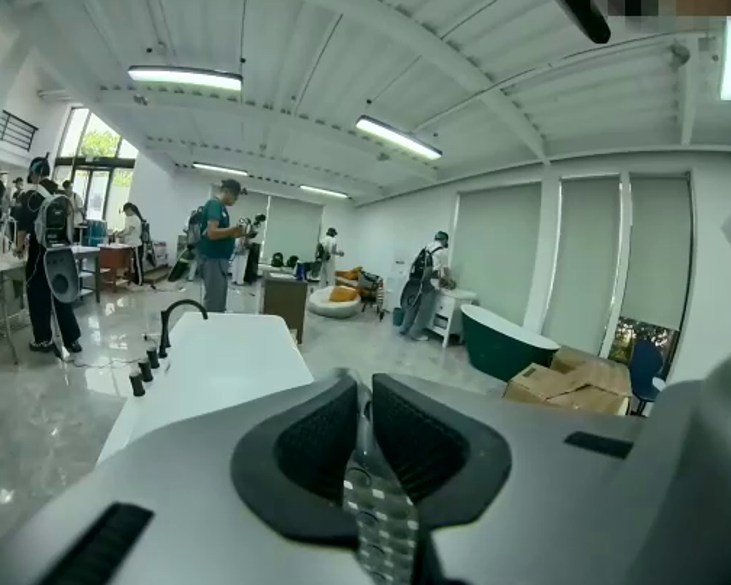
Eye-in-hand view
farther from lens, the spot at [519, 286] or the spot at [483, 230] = The spot at [483, 230]
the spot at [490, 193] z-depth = 3.14 meters
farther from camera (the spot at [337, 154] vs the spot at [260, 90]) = The spot at [337, 154]
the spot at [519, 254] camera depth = 2.77 meters
